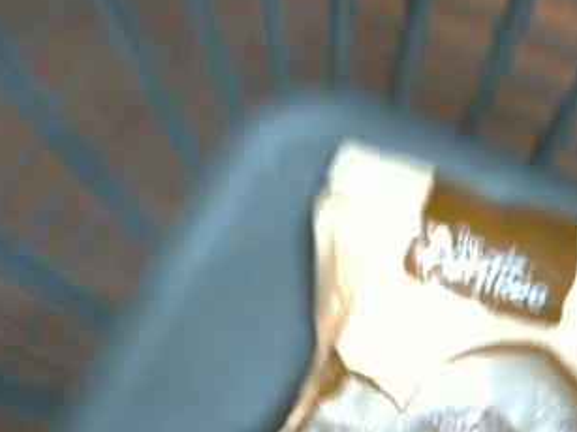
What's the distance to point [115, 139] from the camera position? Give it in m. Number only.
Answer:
0.225
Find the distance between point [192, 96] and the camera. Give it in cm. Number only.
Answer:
25.3
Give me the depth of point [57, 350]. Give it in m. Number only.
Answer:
0.233
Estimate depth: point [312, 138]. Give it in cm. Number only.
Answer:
28.3
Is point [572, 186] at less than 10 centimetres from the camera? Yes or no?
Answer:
no
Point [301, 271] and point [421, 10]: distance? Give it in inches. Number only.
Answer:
4.5
